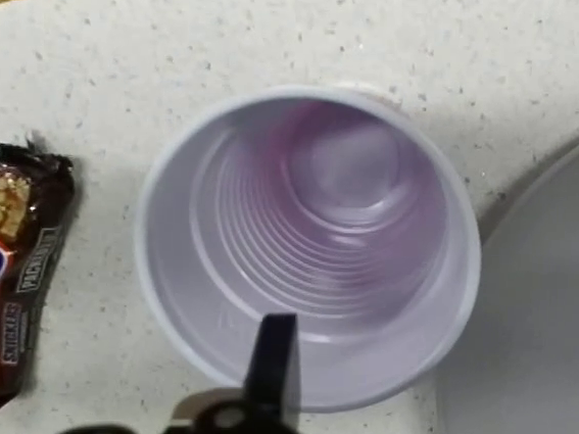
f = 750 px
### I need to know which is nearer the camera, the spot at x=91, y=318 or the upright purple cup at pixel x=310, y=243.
upright purple cup at pixel x=310, y=243

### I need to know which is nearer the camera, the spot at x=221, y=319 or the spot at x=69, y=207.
spot at x=221, y=319

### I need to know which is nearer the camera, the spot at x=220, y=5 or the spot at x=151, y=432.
spot at x=220, y=5

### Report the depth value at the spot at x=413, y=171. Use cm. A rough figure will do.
30

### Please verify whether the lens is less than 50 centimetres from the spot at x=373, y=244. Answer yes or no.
yes

